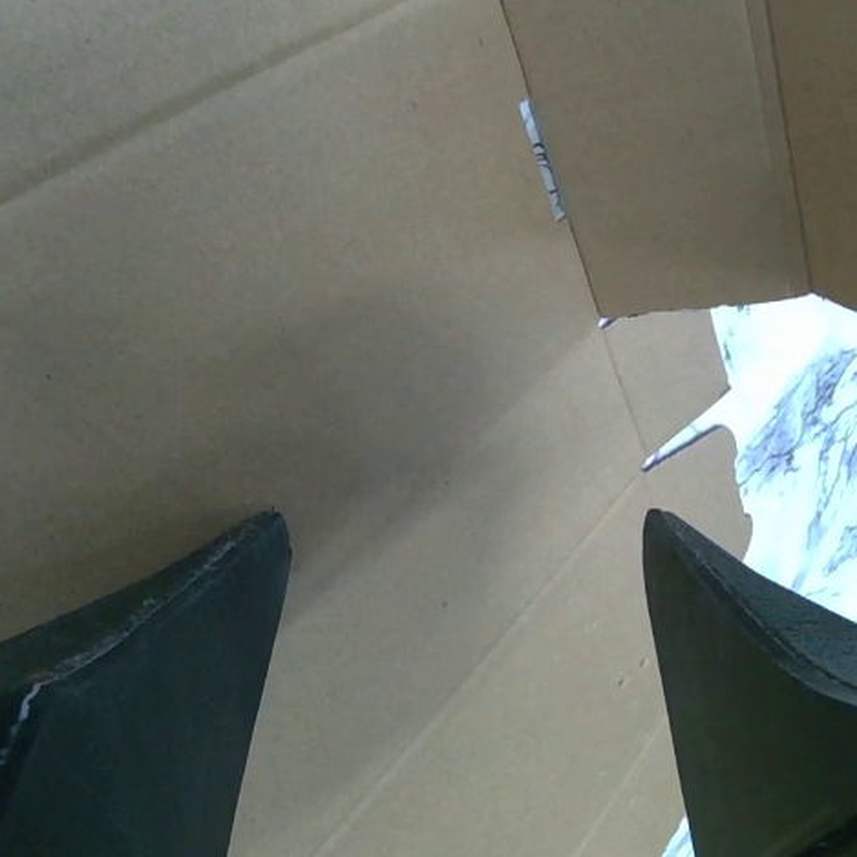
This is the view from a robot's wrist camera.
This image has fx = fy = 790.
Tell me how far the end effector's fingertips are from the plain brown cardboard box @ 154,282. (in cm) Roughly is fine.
7
